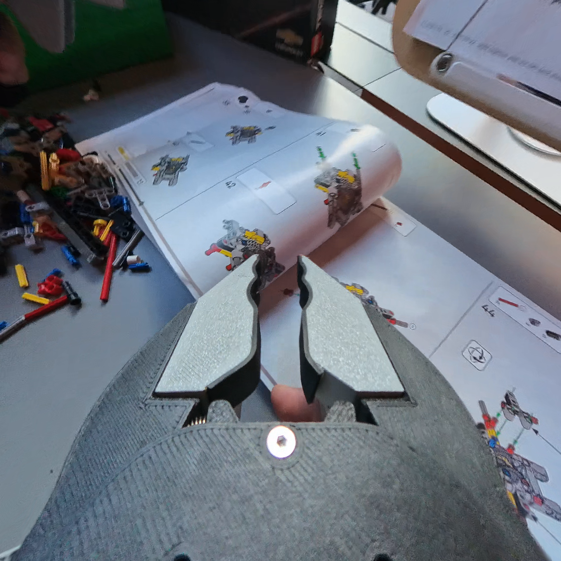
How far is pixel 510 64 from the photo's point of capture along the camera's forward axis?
0.579 ft

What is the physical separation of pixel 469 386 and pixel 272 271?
0.155 metres

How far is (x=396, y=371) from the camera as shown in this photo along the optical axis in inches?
2.73

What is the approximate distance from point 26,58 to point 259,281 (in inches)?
16.16

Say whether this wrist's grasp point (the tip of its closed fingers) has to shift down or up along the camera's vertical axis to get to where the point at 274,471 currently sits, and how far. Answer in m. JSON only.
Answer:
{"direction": "down", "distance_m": 0.051}

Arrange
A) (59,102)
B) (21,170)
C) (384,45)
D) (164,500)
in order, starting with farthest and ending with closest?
(384,45)
(59,102)
(21,170)
(164,500)

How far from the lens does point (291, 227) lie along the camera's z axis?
16.8 cm

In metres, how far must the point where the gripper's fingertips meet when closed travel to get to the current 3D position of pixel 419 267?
0.123

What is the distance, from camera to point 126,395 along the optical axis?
0.204ft

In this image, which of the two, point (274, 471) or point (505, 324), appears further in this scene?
point (505, 324)

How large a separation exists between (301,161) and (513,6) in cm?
18.2

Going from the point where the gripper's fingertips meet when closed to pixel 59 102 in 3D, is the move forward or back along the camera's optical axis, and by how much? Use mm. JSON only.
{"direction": "forward", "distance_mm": 142}

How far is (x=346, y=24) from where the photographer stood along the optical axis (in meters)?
0.377

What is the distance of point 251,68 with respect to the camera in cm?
32.6

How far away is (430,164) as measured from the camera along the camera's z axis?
25.0 centimetres

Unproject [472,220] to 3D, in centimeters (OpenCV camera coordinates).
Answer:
(17.9, -5.6, 22.0)

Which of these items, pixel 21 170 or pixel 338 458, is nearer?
pixel 338 458

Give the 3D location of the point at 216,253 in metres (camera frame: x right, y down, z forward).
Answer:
(-0.044, -0.019, 0.160)

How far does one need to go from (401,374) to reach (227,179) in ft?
0.610

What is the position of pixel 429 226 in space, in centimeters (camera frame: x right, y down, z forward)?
(13.7, -5.0, 21.7)

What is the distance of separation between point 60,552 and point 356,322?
84 mm

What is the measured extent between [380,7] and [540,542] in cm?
260.6

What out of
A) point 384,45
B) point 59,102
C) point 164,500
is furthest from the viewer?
point 384,45

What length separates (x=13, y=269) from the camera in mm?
201

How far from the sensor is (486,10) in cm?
17.7

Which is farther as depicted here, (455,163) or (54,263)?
(455,163)

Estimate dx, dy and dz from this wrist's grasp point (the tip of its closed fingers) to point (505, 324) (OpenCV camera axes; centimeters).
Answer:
(16.9, 4.7, 2.3)
